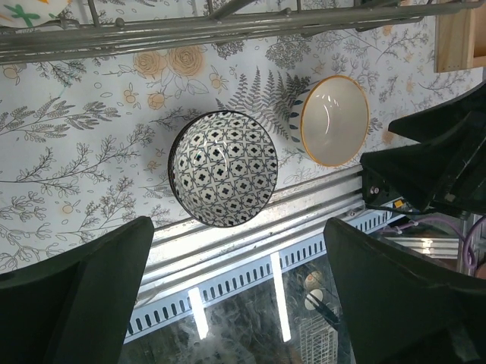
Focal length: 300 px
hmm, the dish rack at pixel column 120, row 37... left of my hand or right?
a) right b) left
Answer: b
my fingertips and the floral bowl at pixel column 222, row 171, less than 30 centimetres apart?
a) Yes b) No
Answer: a
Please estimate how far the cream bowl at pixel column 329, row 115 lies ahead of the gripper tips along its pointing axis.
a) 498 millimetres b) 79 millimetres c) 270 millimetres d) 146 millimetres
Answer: c
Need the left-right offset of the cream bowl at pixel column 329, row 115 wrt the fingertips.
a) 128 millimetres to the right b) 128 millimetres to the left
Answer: a
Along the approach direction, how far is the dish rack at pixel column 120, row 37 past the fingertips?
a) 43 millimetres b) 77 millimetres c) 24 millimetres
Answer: b
